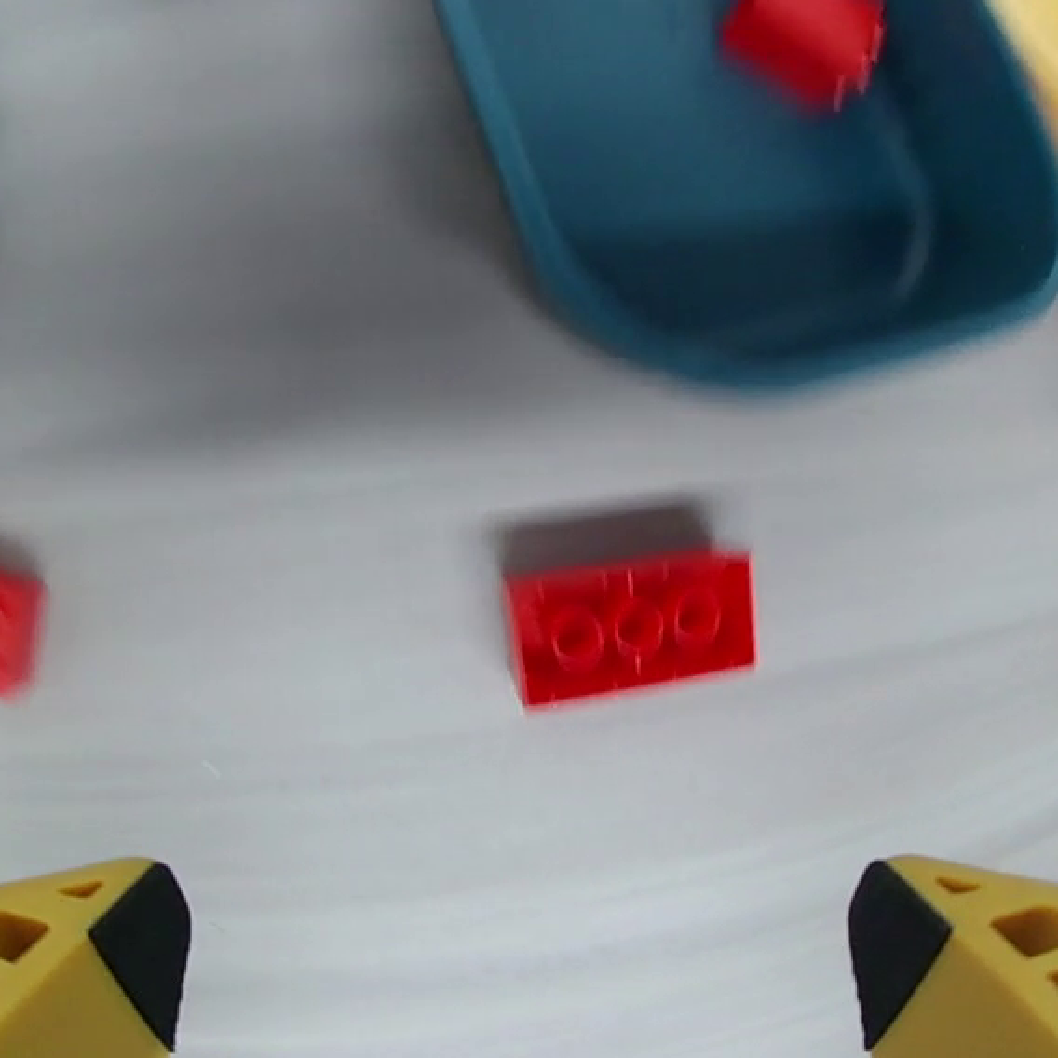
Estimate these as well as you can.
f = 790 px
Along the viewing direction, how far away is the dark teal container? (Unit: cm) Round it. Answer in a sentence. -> The depth at the dark teal container is 21 cm.
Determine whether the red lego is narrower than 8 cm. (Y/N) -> Y
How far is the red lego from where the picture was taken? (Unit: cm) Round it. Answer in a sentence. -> The range from the camera to the red lego is 19 cm.
